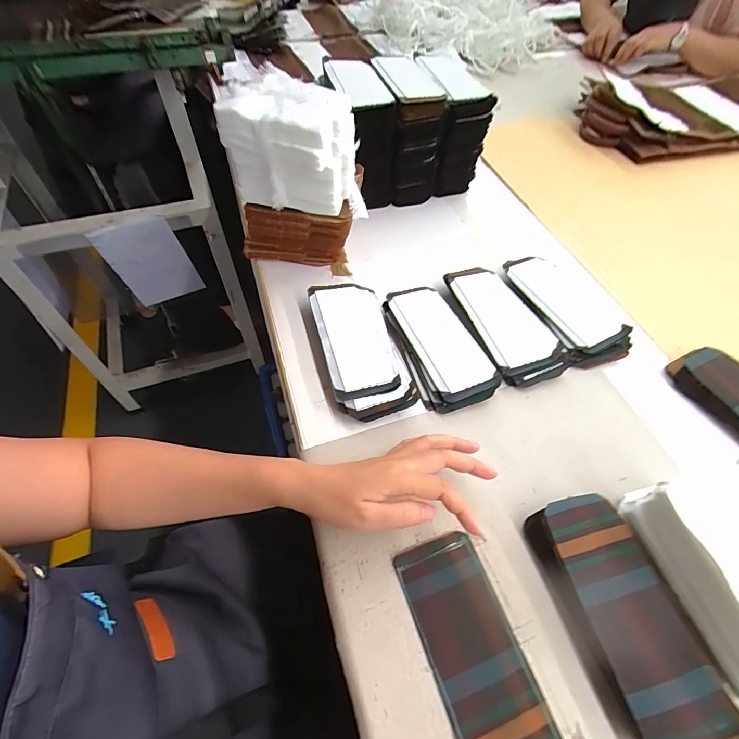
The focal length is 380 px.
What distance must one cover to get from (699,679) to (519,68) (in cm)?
121.2

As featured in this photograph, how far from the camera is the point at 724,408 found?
414 millimetres

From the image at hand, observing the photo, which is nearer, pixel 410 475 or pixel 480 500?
pixel 410 475

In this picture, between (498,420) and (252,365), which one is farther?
(252,365)

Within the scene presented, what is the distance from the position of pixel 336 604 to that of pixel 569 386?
0.33 m

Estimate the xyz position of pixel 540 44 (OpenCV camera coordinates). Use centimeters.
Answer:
(46.9, -89.2, 105.3)

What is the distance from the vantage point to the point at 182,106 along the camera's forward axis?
703 mm

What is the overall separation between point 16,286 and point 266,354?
559 mm

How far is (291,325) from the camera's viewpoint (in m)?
0.47

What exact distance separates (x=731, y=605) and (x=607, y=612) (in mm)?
81

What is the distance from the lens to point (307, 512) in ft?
1.03

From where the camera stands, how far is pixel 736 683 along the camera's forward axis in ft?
0.89

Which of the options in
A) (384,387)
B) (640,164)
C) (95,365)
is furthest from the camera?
(95,365)

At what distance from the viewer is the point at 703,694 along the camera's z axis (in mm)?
268

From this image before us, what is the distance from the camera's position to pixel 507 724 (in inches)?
10.77

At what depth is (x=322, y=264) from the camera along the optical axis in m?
0.54

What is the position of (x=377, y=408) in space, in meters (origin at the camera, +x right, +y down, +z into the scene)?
(0.008, 0.041, 0.398)

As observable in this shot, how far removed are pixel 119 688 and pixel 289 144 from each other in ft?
1.54

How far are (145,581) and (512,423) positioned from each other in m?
0.43

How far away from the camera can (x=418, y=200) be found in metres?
0.64

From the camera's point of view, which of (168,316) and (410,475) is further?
(168,316)

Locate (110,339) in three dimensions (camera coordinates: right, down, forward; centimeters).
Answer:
(-78.1, -9.2, 115.8)

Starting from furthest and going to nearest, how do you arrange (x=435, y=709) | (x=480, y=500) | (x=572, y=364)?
(x=572, y=364) → (x=480, y=500) → (x=435, y=709)
